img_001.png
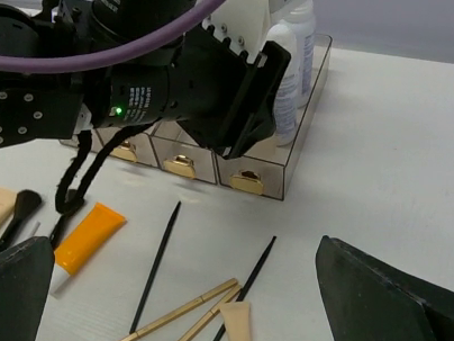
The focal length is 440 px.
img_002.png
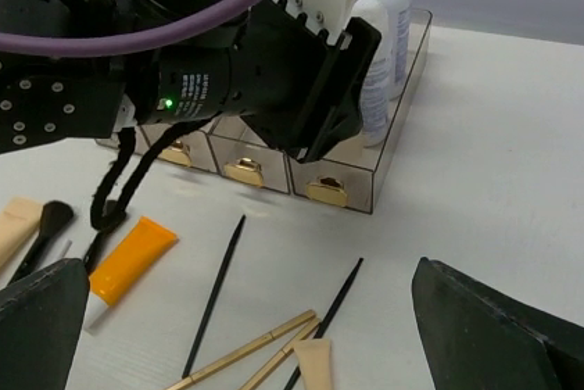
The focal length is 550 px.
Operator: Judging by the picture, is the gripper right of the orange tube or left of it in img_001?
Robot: right
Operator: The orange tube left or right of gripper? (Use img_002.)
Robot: left
